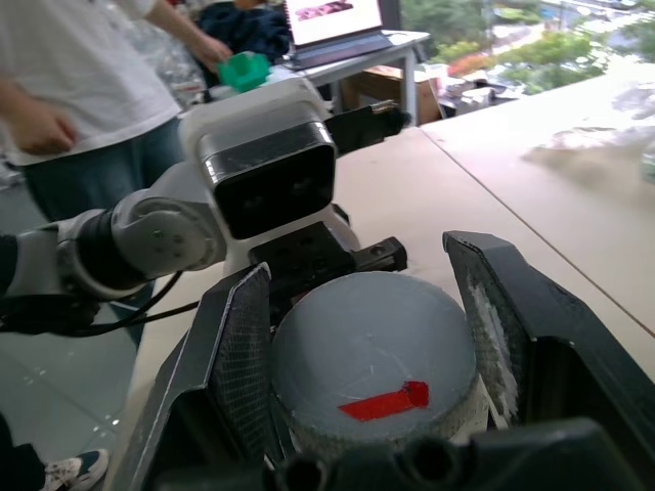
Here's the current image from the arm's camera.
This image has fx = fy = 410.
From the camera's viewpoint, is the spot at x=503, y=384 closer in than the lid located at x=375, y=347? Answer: Yes
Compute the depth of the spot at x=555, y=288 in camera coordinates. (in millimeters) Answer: It's 69 millimeters away.
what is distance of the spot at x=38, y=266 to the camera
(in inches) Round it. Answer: It's about 10 inches away.
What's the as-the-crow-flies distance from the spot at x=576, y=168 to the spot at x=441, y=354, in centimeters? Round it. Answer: Looks like 48 centimeters.
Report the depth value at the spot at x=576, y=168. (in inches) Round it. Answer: Maybe 18 inches.
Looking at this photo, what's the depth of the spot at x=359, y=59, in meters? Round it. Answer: Maybe 1.14 meters.
